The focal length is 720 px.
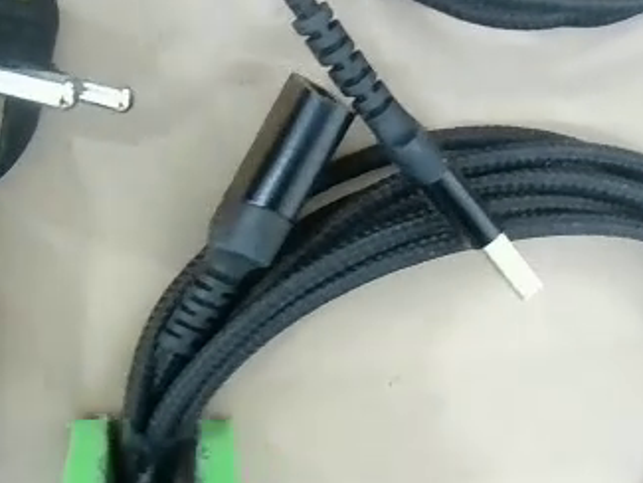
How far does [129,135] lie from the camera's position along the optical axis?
0.414 feet

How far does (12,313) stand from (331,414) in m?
0.07

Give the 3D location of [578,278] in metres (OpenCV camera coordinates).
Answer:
(0.058, 0.008, 0.155)

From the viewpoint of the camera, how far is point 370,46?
0.426 ft

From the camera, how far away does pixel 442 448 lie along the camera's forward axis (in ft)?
0.53

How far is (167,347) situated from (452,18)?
0.08 meters

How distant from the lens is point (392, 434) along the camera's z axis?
15.8cm

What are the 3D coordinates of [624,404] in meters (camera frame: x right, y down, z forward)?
(0.078, 0.040, 0.169)

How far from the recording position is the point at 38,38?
0.10 m

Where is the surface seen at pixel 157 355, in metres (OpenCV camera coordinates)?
(-0.030, 0.021, 0.130)

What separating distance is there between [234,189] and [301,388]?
5.2 cm

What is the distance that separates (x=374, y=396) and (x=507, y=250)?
0.172 feet

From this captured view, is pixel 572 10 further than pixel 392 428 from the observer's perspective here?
No

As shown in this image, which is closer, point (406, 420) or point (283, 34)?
point (283, 34)

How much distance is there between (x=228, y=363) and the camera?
5.12 inches

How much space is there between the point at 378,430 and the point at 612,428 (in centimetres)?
6.4

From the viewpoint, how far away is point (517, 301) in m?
0.15

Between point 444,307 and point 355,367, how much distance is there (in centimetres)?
2.3

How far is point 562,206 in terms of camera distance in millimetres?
135

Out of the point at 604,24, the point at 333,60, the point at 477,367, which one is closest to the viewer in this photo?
the point at 333,60

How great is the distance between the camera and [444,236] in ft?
0.42

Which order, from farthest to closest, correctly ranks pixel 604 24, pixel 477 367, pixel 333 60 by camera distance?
pixel 477 367
pixel 604 24
pixel 333 60
